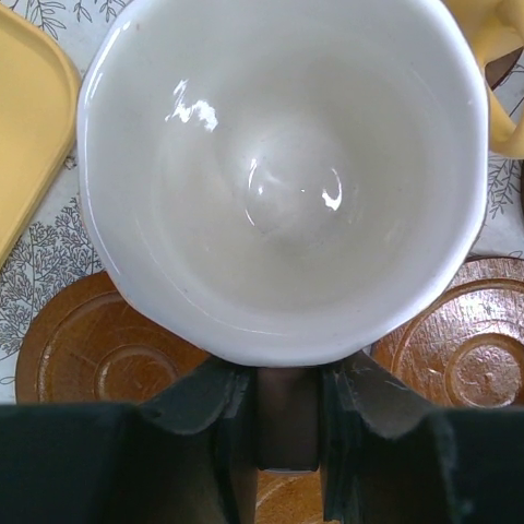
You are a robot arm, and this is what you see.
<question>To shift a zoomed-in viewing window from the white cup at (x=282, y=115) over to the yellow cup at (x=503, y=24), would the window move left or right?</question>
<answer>right</answer>
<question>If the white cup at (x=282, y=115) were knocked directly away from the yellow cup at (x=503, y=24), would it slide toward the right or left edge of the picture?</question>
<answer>left</answer>
